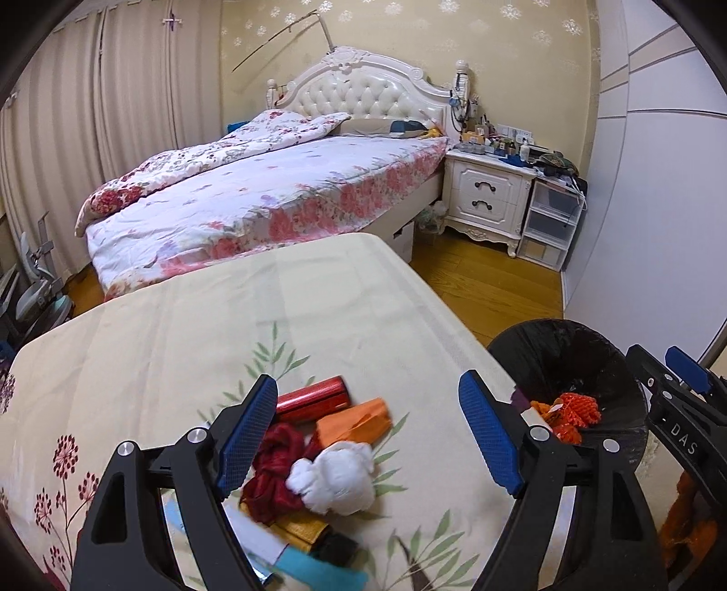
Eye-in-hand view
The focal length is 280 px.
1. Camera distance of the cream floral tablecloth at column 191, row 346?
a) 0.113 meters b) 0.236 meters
b
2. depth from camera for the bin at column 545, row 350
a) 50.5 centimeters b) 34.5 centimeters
b
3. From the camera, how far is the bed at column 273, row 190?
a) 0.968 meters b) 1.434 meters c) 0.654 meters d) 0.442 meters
c
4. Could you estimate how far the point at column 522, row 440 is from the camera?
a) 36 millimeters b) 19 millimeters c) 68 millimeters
c
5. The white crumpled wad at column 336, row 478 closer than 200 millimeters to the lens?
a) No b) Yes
b
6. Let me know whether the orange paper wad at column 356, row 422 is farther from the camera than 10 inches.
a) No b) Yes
a
